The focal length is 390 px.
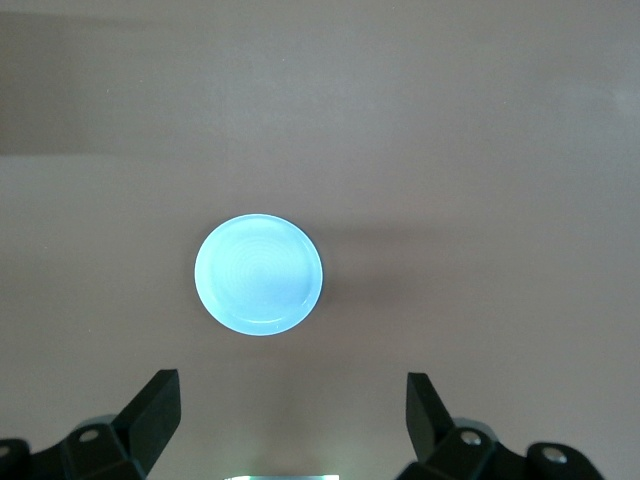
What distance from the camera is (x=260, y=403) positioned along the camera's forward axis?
0.62 meters

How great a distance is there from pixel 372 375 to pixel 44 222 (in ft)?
1.79

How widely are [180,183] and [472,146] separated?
0.42 m

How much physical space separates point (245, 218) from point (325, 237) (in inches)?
4.71

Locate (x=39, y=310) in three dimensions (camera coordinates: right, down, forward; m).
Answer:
(-0.431, 0.105, 0.584)

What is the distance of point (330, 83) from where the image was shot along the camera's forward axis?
529 millimetres

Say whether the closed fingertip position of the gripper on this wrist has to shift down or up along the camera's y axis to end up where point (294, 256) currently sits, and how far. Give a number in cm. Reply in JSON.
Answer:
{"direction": "up", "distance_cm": 3.8}

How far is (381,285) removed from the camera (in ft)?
1.94

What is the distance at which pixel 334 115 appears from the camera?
53.8cm

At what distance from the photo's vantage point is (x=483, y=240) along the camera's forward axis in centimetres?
57.9

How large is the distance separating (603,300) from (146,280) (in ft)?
2.32

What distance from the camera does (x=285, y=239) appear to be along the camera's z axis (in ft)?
1.87

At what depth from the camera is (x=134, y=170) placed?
54.6cm

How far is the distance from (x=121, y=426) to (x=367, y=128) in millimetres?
494

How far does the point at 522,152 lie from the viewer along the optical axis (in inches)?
21.82

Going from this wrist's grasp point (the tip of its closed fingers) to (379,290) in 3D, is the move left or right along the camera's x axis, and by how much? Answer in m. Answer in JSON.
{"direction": "right", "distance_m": 0.098}

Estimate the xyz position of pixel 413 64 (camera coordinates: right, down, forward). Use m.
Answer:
(0.124, -0.242, 0.526)

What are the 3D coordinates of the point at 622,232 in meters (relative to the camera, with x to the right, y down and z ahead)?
(0.456, -0.014, 0.582)

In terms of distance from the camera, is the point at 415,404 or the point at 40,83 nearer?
the point at 415,404

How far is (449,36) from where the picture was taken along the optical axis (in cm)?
52.0

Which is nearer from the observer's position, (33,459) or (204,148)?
(33,459)

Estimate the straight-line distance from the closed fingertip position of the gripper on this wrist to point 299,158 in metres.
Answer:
0.42

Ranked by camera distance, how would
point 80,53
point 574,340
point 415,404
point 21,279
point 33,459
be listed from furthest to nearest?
point 574,340
point 21,279
point 80,53
point 415,404
point 33,459

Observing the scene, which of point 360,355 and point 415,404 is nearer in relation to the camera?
point 415,404

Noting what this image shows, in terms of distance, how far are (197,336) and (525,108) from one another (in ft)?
1.93

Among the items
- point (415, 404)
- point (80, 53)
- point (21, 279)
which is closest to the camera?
point (415, 404)

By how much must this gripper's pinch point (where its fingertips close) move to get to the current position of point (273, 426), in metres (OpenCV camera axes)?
(-0.070, 0.245, 0.470)
